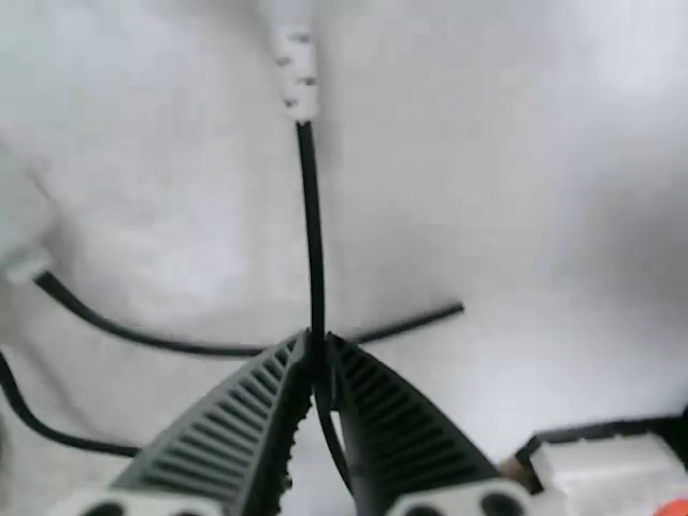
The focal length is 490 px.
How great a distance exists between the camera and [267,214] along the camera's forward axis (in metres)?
0.127

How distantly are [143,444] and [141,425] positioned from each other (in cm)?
1.2

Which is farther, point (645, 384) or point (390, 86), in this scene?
point (645, 384)

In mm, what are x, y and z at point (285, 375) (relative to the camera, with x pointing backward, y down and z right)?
(-109, 28, -11)

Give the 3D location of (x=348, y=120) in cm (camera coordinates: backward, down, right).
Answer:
(-11.6, -3.1, 0.4)

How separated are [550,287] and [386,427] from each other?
8.8 centimetres

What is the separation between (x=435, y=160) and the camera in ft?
0.410

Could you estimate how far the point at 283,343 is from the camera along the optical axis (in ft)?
0.395

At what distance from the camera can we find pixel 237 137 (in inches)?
4.51

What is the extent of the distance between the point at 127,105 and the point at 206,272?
48 millimetres

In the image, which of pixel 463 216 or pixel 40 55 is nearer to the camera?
pixel 40 55

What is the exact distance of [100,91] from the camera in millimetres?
105

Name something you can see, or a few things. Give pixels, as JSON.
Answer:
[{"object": "thin cord", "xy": [312, 237]}, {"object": "white plug", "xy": [295, 74]}]

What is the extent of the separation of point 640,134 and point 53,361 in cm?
17.8

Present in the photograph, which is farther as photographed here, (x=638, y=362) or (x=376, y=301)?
(x=638, y=362)

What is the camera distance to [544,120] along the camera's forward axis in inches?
4.82

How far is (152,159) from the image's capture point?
115mm

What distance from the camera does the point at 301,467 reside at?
19.2cm
